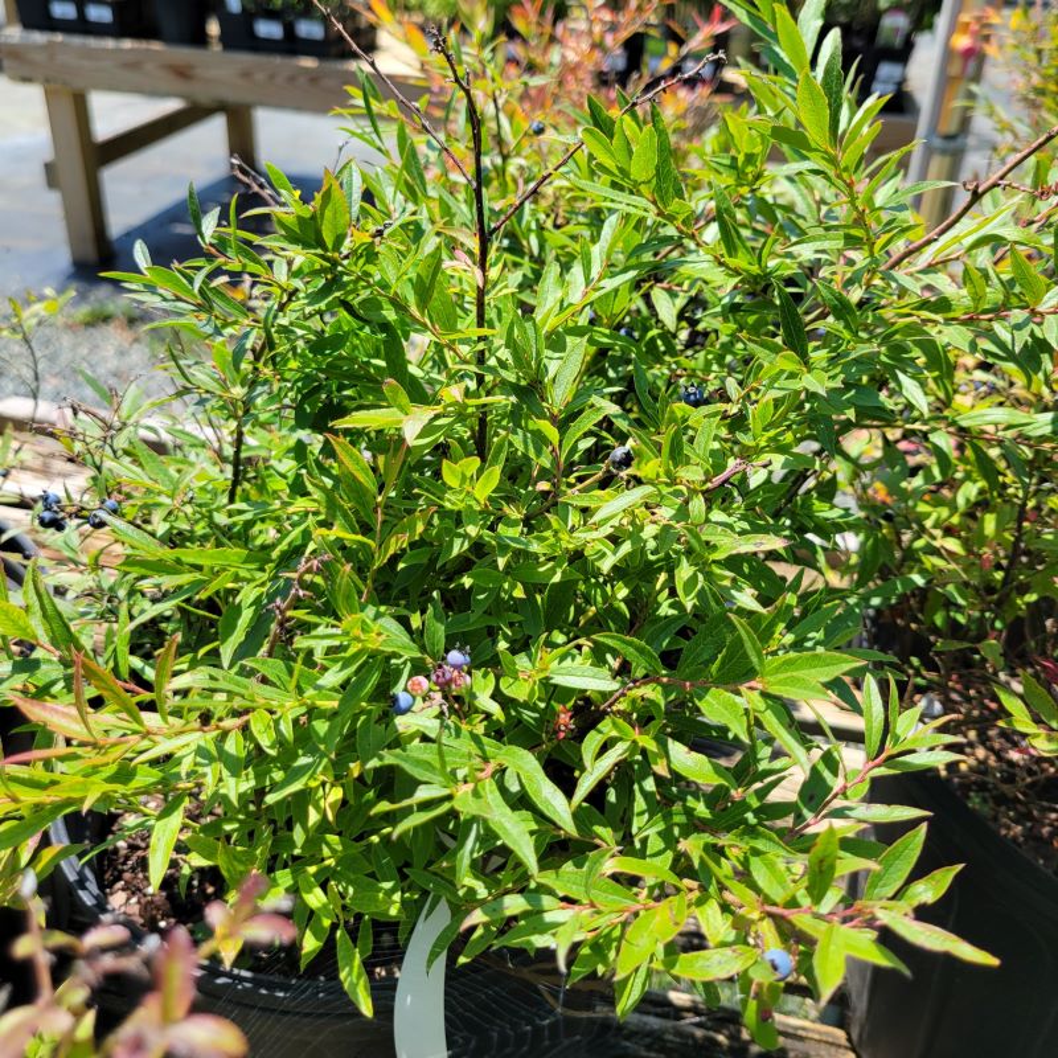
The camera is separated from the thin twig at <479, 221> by 25.9 in.
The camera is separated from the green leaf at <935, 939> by 21.9 in.
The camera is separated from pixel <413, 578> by 27.3 in.
